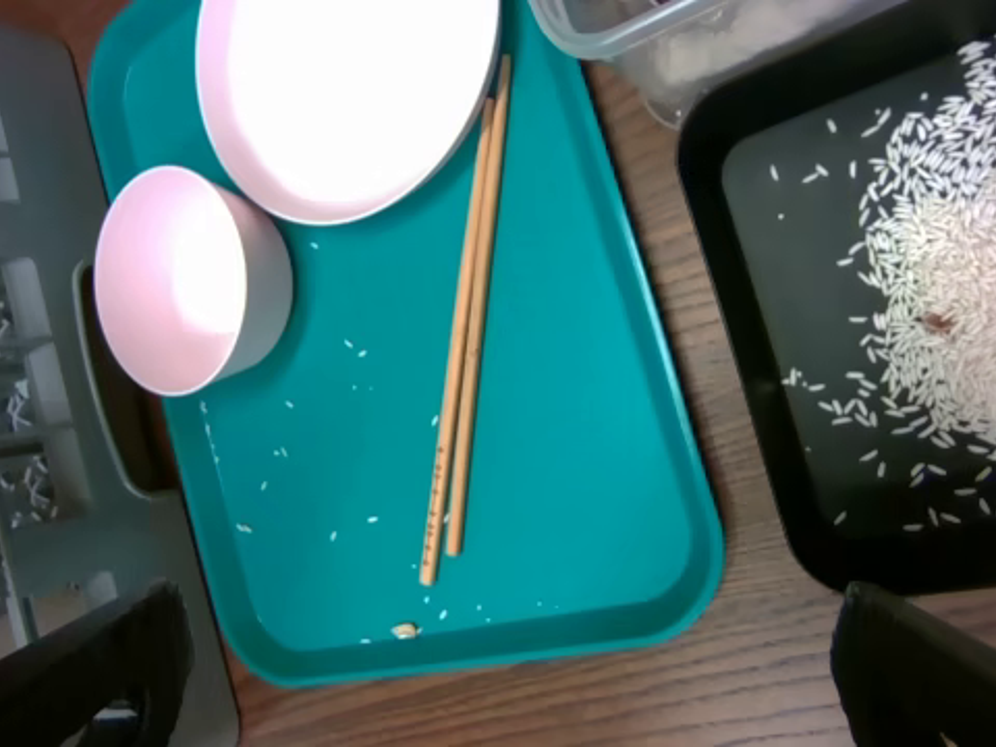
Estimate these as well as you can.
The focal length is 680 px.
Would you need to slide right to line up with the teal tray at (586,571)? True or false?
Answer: True.
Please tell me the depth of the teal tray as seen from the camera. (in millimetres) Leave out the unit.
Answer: 315
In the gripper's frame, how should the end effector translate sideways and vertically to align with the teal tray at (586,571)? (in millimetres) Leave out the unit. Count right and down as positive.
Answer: [35, 145]
